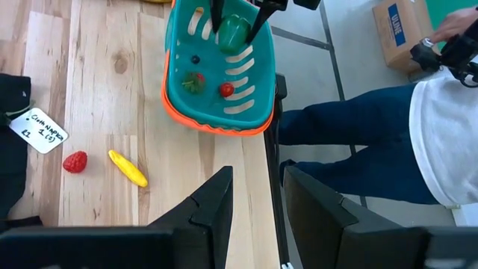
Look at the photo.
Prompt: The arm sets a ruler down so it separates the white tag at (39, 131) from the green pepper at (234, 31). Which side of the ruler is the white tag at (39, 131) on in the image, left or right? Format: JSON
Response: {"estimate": "left"}

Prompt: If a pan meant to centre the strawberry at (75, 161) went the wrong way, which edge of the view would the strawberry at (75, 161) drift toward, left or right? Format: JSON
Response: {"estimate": "left"}

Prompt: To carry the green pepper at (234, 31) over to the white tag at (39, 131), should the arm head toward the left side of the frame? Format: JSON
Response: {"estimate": "yes"}

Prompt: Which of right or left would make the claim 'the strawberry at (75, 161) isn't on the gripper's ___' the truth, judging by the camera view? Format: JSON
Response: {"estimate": "right"}

